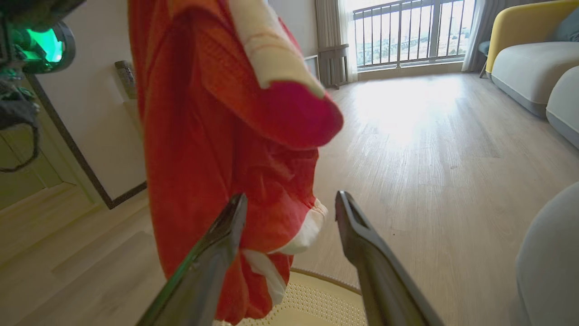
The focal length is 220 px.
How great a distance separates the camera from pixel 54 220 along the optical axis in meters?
1.21

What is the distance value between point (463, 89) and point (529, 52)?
0.66 metres

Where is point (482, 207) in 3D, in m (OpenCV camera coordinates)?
(0.688, 0.162, 0.778)

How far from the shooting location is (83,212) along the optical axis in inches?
49.99

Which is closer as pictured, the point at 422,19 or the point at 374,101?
the point at 374,101

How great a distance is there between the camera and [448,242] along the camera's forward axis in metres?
0.68

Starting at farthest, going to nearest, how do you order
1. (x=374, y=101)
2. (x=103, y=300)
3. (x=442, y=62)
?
(x=442, y=62), (x=374, y=101), (x=103, y=300)

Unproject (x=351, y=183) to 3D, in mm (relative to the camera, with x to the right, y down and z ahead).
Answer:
(296, 99, 1053)

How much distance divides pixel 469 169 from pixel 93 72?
1941 millimetres

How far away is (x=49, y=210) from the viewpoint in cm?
134.5

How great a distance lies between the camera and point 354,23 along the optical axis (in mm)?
3342

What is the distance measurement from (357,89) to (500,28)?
1.47 m

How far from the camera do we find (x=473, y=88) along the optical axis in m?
2.07

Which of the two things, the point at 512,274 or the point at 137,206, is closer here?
the point at 512,274

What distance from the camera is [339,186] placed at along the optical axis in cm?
104.4

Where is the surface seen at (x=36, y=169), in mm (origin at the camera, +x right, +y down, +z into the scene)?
(-1873, 55, 1580)

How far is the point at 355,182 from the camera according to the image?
1054 mm

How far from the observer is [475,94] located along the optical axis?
1910mm

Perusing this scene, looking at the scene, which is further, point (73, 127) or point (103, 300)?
point (73, 127)

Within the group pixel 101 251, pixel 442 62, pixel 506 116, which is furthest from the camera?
pixel 442 62

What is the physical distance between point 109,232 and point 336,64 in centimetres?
330.2

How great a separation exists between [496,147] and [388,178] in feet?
1.99

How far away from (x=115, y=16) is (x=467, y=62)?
3634 mm
